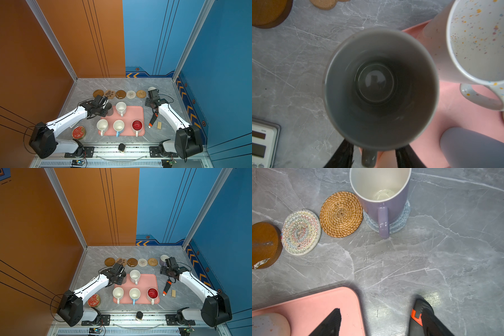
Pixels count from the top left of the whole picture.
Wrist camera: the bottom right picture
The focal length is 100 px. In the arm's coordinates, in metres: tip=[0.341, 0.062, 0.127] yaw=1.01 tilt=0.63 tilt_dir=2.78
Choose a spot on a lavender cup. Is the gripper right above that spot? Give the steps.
Lavender cup: pixel (382, 202)
Going straight down, the gripper lands at: (389, 290)
Gap right in the image ≈ -0.002 m
Gap up in the image ≈ 0.122 m
Image right, in the arm's axes = (cos(yaw), sin(yaw)) = (cos(1.01), sin(1.01)) = (0.532, 0.847)
Image up, in the arm's axes = (-sin(yaw), cos(yaw)) = (-0.847, 0.532)
Move = gap right × image right + gap up × image up = -0.002 × (0.532, 0.847) + 0.122 × (-0.847, 0.532) = (-0.104, 0.063) m
Goal = tip + move = (0.341, 0.062) + (-0.104, 0.063) = (0.237, 0.125) m
Distance to move = √((-0.104)² + 0.063²) = 0.122 m
Lined up (within 0.02 m)? 0.122 ≥ 0.02, so no
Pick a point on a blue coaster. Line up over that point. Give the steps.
Blue coaster: pixel (399, 224)
Going straight down, the gripper lands at: (389, 290)
Gap right in the image ≈ 0.023 m
Gap up in the image ≈ 0.129 m
Image right, in the arm's axes = (cos(yaw), sin(yaw)) = (cos(1.01), sin(1.01)) = (0.532, 0.847)
Image up, in the arm's axes = (-sin(yaw), cos(yaw)) = (-0.847, 0.532)
Move = gap right × image right + gap up × image up = 0.023 × (0.532, 0.847) + 0.129 × (-0.847, 0.532) = (-0.097, 0.088) m
Goal = tip + move = (0.341, 0.062) + (-0.097, 0.088) = (0.244, 0.150) m
Distance to move = √((-0.097)² + 0.088²) = 0.131 m
Lined up before the move (within 0.02 m)? 0.131 ≥ 0.02, so no
